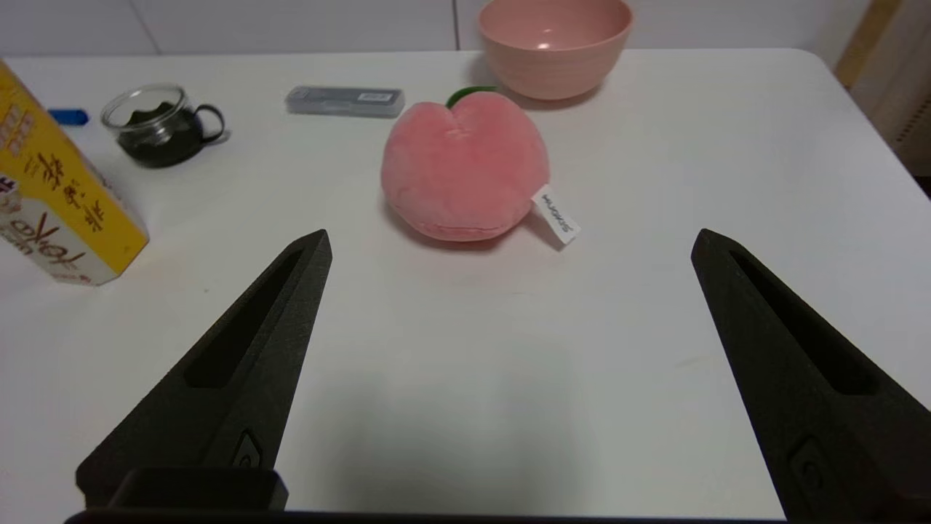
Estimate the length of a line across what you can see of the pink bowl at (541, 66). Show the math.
True size ≈ 12.4 cm
Opposite edges: (485, 49), (621, 49)
Size in the image = 621 − 485 = 136 px
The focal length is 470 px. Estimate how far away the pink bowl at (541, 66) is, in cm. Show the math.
Depth = focal length × true size / size in the image = 470 × 12.4 / 136 = 42.9 cm
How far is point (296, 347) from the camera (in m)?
0.097
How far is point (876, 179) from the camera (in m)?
0.383
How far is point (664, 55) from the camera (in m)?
0.538
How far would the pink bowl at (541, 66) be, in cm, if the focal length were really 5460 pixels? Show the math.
Depth = focal length × true size / size in the image = 5460 × 12.4 / 136 = 497.8 cm
